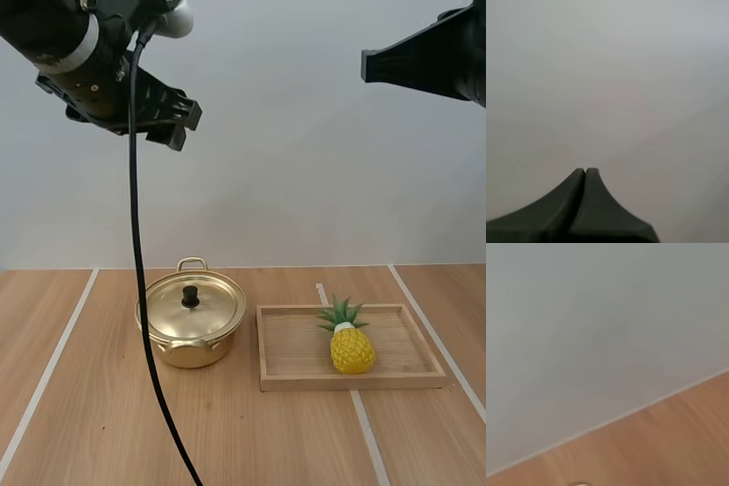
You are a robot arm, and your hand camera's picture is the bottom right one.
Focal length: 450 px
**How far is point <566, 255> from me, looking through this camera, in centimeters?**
32.2

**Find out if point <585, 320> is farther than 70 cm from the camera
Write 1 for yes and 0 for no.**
0

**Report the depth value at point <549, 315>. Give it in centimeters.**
35.8

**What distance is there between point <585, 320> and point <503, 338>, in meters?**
0.072

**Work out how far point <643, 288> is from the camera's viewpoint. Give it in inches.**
15.2

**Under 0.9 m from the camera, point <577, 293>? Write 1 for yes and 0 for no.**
1

